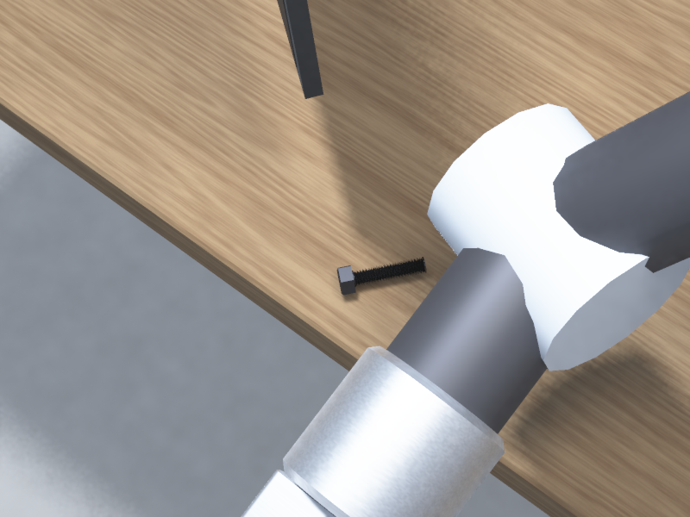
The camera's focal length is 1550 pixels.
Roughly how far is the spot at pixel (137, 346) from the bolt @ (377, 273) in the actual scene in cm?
approx. 94.3 cm
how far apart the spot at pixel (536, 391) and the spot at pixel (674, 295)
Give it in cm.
approx. 7.9 cm
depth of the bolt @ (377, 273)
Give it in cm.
approx. 71.5 cm
